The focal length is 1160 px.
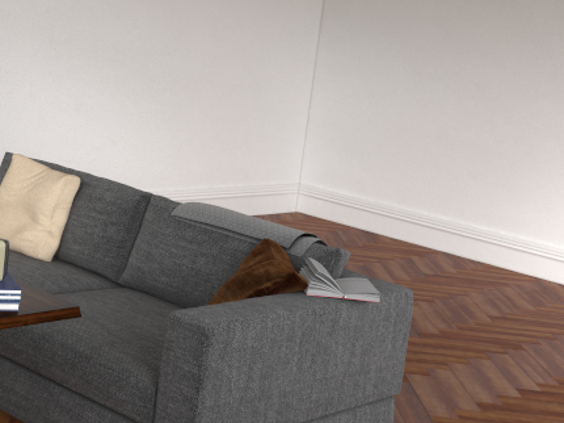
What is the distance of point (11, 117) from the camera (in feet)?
24.3

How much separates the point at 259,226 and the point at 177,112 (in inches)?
150

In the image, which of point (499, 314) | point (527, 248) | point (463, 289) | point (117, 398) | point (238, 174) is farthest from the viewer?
point (238, 174)

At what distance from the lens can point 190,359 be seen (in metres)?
3.88

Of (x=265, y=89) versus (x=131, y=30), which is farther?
(x=265, y=89)

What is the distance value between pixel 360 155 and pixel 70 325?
17.3 ft

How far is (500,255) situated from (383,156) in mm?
1252

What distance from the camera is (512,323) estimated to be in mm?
7107

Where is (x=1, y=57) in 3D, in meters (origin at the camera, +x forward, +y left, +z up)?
(7.24, 1.78, 0.98)

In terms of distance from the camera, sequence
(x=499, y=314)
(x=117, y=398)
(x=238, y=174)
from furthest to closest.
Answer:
(x=238, y=174), (x=499, y=314), (x=117, y=398)

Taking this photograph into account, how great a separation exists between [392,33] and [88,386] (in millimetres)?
5627

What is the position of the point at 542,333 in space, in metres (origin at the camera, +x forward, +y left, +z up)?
(6.99, -1.51, -0.70)

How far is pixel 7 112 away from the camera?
24.2 feet

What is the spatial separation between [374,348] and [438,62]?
15.5ft

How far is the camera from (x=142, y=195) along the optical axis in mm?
5370

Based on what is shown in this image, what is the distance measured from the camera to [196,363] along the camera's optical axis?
3869 millimetres

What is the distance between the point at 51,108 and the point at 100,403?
149 inches

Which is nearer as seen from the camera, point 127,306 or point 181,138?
point 127,306

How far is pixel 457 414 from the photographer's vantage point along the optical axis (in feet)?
17.5

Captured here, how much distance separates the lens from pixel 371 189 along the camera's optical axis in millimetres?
9425

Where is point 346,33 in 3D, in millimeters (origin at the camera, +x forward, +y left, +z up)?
(9494, -520, 1442)

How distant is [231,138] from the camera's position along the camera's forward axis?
9.10 m

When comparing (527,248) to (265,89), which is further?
(265,89)
